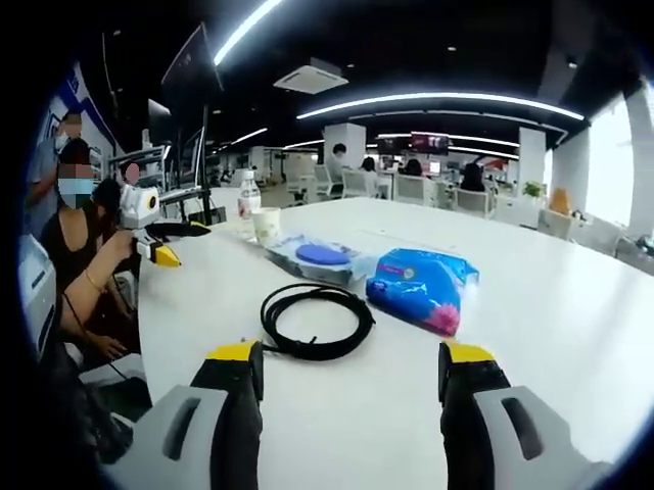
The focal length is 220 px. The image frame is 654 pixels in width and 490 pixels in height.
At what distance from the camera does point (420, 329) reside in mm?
239

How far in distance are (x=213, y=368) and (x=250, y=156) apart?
20.035 ft

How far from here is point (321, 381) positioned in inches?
6.73

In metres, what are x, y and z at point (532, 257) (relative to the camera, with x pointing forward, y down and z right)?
(0.441, 0.027, 0.522)

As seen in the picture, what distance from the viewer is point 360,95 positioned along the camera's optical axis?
3841 mm

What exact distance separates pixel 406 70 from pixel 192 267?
13.456 ft

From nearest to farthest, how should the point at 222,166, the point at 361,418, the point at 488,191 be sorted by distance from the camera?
the point at 361,418, the point at 488,191, the point at 222,166

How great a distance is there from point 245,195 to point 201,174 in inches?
23.52

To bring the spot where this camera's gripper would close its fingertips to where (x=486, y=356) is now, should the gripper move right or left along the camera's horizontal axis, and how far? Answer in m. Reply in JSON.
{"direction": "right", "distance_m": 0.053}

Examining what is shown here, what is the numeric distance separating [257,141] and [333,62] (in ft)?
10.631

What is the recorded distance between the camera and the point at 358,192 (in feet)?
11.208

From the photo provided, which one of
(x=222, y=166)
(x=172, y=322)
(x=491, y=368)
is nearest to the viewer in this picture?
(x=491, y=368)

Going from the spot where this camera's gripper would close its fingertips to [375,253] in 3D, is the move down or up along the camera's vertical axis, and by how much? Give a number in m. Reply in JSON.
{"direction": "up", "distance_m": 0.043}

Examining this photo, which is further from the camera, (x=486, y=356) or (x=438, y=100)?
(x=438, y=100)

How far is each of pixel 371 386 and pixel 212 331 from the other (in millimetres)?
196

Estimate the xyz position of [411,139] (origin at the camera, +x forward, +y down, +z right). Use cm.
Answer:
(342.5, -195.1, 116.4)

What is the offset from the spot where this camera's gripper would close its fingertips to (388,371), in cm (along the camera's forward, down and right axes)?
(5.5, 6.3, 3.0)

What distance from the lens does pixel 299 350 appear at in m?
0.192

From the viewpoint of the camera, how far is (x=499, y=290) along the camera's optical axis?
0.309m

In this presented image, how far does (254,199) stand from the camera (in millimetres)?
489

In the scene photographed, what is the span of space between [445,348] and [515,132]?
6087 millimetres

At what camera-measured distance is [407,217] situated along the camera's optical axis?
81.1cm

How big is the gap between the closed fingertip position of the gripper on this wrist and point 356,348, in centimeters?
10.0

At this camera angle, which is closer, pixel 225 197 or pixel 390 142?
pixel 225 197

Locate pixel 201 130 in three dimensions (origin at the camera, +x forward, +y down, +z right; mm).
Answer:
(651, -489, -599)

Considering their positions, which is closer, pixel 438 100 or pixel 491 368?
pixel 491 368

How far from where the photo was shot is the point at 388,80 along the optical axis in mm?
3118
